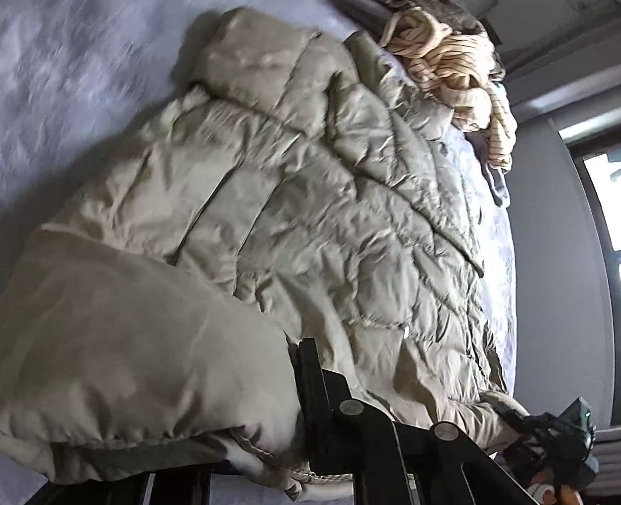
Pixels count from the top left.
Q: Depth reading at the cream striped garment at [453, 63]? Tell me briefly.
A: The z-distance from the camera to the cream striped garment at [453, 63] is 23 inches.
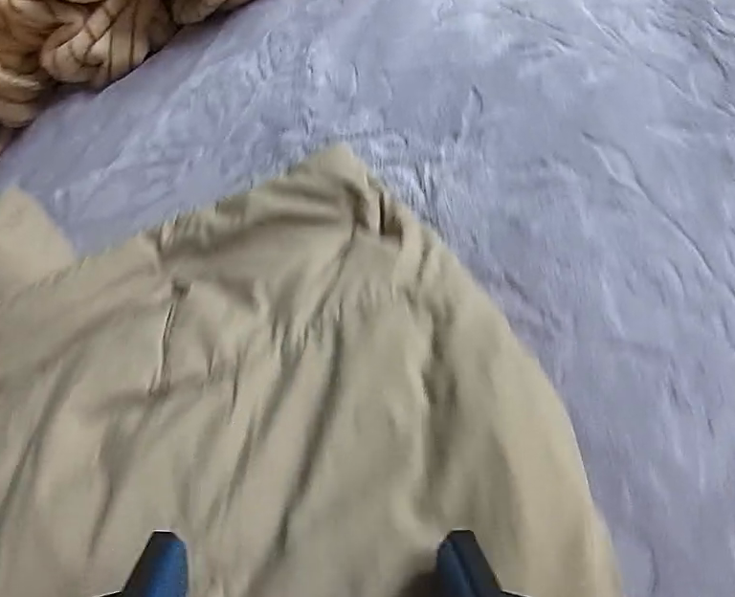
Q: Depth reading at pixel [565, 94]? Tell me briefly.
A: The z-distance from the camera to pixel [565, 94] is 9 inches.
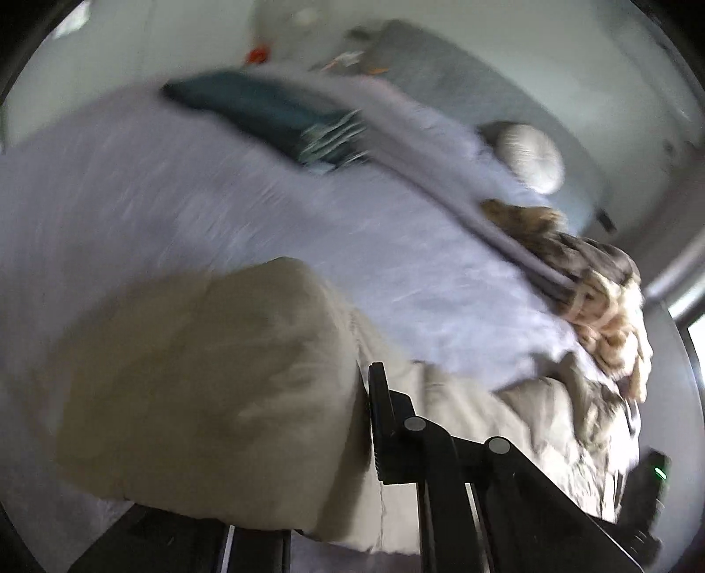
Q: Depth reading at the dark teal fringed cloth at [264, 114]? Tell me briefly.
A: The z-distance from the camera to the dark teal fringed cloth at [264, 114] is 13 inches.
